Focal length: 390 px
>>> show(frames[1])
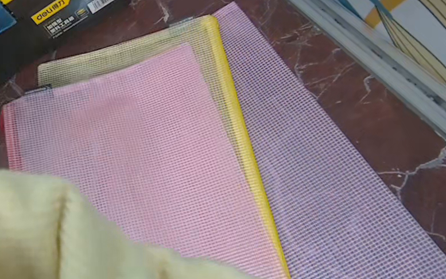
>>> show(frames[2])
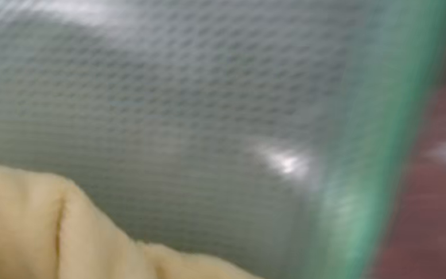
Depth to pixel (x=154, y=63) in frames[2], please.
9 cm
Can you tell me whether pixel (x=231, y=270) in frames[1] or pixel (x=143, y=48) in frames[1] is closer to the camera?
pixel (x=231, y=270) in frames[1]
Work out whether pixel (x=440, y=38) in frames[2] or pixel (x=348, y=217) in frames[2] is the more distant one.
pixel (x=348, y=217) in frames[2]
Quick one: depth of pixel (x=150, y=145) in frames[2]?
10 cm
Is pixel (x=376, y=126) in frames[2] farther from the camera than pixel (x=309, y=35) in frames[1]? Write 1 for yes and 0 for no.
0
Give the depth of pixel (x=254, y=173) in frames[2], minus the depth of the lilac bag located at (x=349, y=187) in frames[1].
-32 cm
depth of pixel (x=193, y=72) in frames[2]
9 cm
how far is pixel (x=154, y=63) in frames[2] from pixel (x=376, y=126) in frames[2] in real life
5 cm
